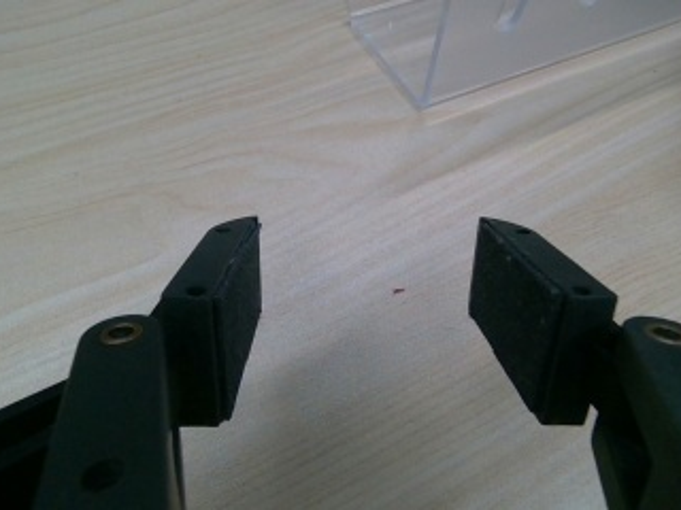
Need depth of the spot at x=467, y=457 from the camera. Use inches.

4.5 in

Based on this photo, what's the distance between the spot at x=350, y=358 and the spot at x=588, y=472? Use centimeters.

6.6 cm

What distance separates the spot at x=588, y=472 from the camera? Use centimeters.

11.5 cm

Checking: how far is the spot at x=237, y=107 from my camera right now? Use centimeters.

17.6 cm

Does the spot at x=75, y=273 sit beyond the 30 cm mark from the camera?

nope

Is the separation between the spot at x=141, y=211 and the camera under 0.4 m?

yep

